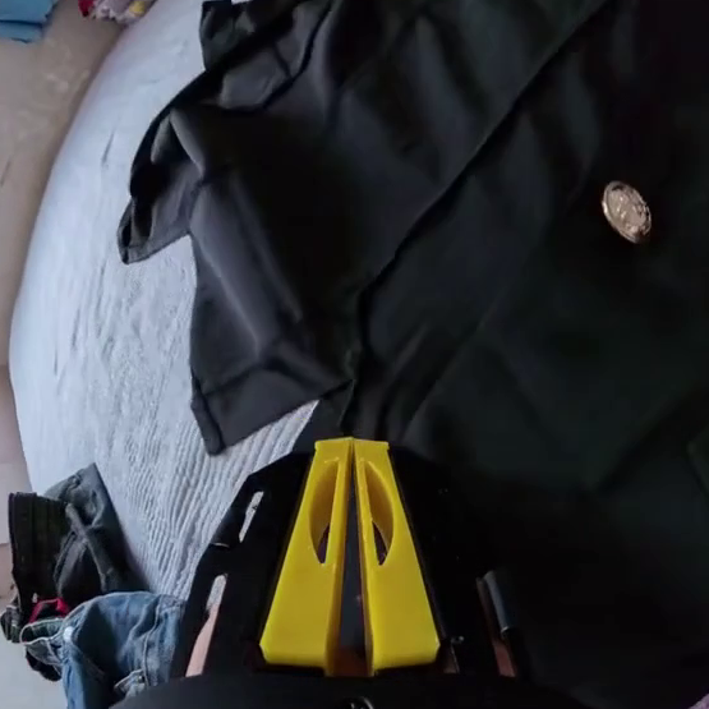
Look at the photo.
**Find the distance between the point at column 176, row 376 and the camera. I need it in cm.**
29.6

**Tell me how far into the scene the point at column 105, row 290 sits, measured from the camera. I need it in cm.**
45.6

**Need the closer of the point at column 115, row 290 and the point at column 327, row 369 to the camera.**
point at column 327, row 369

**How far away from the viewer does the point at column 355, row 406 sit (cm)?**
18.6

